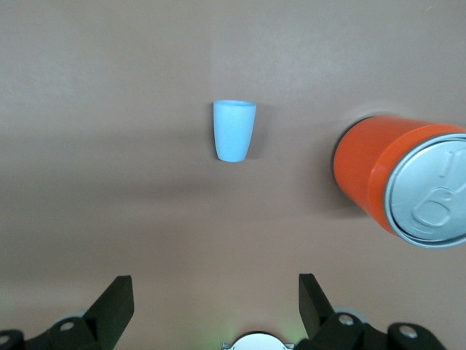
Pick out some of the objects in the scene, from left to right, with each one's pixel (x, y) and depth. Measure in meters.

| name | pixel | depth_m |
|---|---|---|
| light blue cup | [234, 119] | 0.495 |
| orange soda can | [408, 175] | 0.382 |

